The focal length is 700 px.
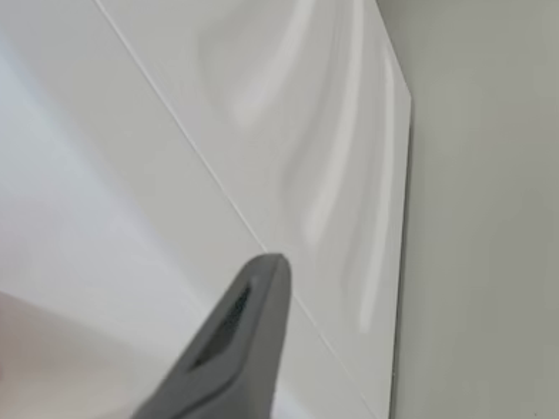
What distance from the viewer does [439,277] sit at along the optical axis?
60.5 cm

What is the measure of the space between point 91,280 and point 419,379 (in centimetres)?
30.9

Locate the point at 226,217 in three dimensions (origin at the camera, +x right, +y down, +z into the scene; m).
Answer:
(-0.025, 0.005, 0.346)

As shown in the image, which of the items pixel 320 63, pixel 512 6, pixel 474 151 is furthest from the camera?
pixel 512 6

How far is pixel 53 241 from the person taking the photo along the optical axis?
308 mm

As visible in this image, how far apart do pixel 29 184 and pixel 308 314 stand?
0.597 feet

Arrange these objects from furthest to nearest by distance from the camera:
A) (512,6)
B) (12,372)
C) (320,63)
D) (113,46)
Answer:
(512,6) → (320,63) → (12,372) → (113,46)

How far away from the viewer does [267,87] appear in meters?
0.419

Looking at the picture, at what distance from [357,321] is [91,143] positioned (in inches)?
10.58

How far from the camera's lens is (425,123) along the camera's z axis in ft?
2.514

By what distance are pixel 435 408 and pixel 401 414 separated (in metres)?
0.027

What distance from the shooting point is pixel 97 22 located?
0.283 metres

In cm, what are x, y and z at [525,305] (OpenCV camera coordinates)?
(20.0, 8.0, 54.5)

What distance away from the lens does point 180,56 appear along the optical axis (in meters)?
0.335

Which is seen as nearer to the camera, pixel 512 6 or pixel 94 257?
pixel 94 257

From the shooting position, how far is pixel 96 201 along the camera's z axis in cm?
28.4

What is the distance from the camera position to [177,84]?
1.076 ft

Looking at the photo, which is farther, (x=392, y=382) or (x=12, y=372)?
(x=392, y=382)

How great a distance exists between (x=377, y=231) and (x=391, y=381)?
122 mm

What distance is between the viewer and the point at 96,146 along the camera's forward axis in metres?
0.271

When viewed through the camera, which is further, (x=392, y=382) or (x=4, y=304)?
(x=392, y=382)

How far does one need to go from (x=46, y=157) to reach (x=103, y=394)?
7.00 inches

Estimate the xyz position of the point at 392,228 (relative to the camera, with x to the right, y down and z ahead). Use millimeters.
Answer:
(100, 18, 613)
